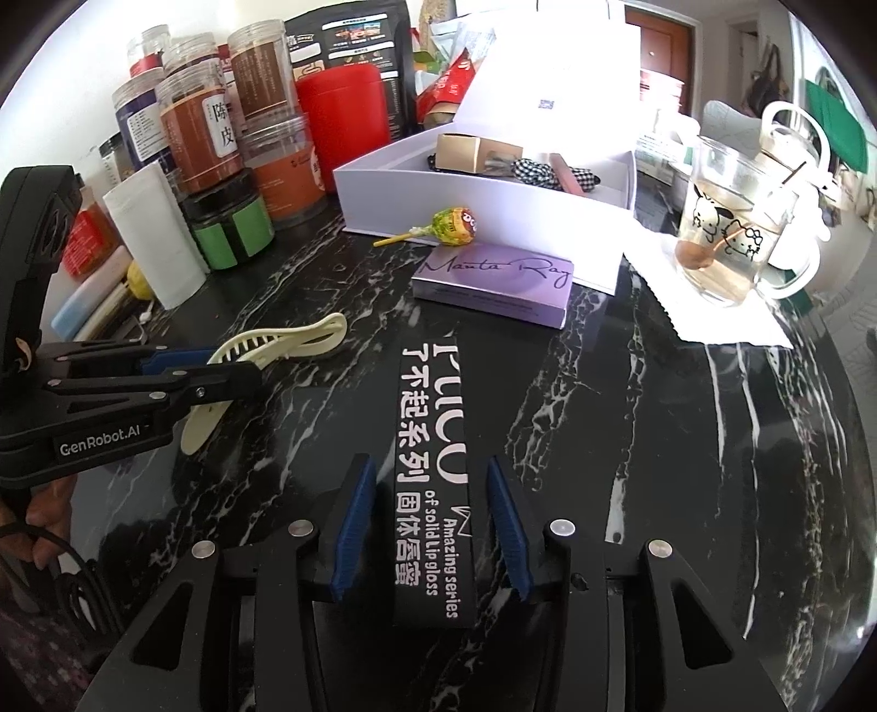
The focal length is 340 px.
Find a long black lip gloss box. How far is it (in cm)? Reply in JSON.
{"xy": [431, 438], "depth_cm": 11.9}
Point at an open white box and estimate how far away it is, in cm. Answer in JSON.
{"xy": [466, 203], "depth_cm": 19.7}
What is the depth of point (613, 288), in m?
0.186
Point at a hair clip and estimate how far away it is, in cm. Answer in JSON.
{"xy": [296, 337], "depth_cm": 16.3}
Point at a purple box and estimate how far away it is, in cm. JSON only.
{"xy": [494, 280], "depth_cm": 17.9}
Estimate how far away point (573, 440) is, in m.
0.132
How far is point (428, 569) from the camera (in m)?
0.086
